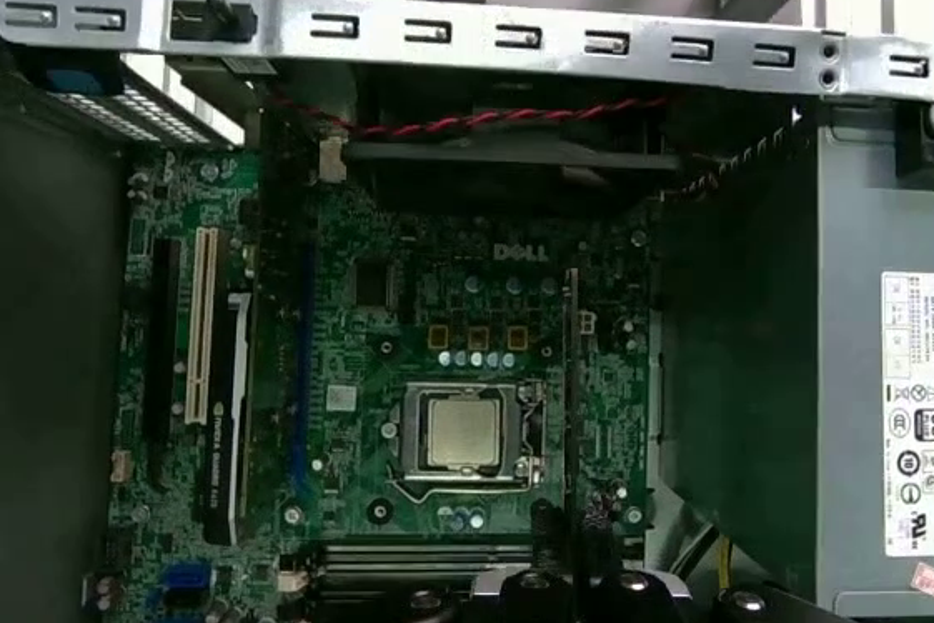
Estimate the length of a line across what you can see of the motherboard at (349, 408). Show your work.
True span ~ 24.3 cm
Opposite edges: (119, 396), (646, 424)
Span in the image = sqrt((646 - 119)**2 + (424 - 396)**2) = 528 px
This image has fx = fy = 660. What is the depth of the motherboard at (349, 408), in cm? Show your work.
Depth = focal length * true span / span in the image = 660 * 24.3 / 528 = 30.4 cm
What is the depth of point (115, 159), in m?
0.295
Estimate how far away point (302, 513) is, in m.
0.299
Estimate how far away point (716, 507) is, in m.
0.250
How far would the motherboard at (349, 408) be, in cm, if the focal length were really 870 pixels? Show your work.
Depth = focal length * true span / span in the image = 870 * 24.3 / 528 = 40.0 cm
